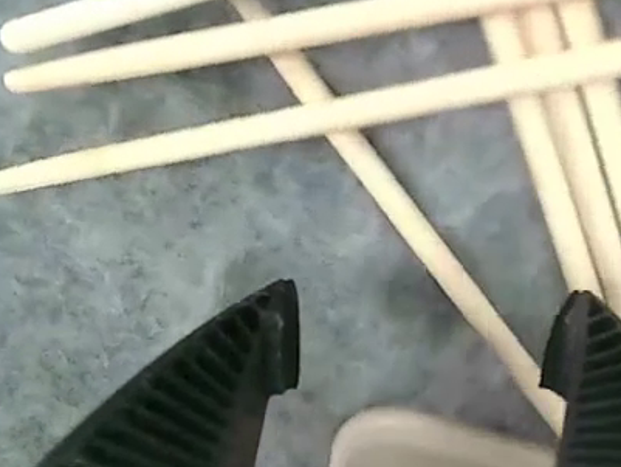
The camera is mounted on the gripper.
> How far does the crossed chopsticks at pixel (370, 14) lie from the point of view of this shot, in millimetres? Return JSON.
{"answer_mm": 111}
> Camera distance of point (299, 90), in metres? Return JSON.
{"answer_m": 0.126}
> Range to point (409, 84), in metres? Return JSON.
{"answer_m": 0.120}
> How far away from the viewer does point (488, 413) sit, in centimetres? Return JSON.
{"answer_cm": 15.7}
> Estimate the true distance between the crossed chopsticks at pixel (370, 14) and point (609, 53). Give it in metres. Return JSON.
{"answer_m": 0.039}
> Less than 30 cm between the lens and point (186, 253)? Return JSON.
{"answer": true}
